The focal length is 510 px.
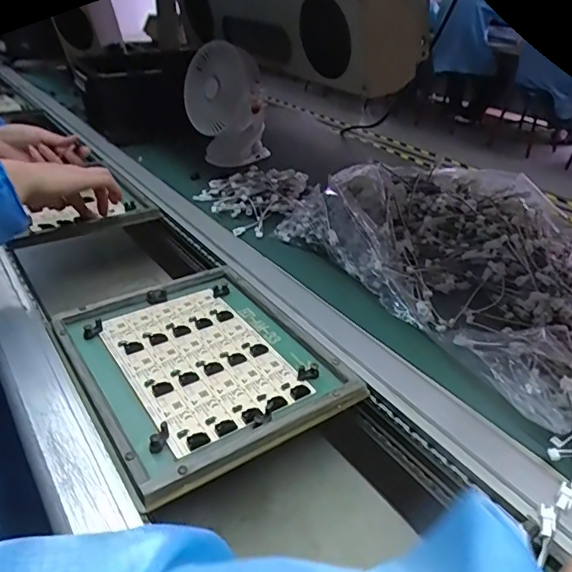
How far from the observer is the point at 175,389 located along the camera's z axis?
1.438ft

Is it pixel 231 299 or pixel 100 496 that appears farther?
pixel 231 299

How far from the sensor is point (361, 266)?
585 mm

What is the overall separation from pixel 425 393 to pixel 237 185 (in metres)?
0.466

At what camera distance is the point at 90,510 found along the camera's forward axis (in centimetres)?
33.1

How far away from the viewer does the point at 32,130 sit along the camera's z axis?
0.714m

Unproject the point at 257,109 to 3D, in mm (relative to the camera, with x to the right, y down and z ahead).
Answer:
(-44, -276, 795)

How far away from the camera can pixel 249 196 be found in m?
0.740

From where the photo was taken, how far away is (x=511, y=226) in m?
0.572

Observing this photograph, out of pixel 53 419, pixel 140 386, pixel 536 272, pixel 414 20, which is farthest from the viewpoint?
pixel 414 20

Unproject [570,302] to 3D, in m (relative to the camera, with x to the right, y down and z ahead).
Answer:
(0.281, 0.017, 0.503)

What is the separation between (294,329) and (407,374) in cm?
12.8

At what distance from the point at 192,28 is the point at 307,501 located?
95.7 cm

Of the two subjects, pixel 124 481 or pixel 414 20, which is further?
pixel 414 20

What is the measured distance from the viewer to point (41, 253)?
0.718 meters

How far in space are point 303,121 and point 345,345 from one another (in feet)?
2.111

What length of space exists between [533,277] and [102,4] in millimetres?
1015

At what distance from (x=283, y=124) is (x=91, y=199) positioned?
15.24 inches

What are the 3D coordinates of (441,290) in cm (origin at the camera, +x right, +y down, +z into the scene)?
(17.2, 0.5, 56.6)

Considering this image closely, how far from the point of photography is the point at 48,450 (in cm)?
36.8

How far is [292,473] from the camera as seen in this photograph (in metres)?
0.482

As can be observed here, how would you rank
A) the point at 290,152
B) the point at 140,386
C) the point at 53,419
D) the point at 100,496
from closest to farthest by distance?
the point at 100,496 → the point at 53,419 → the point at 140,386 → the point at 290,152

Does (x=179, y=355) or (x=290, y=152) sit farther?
(x=290, y=152)
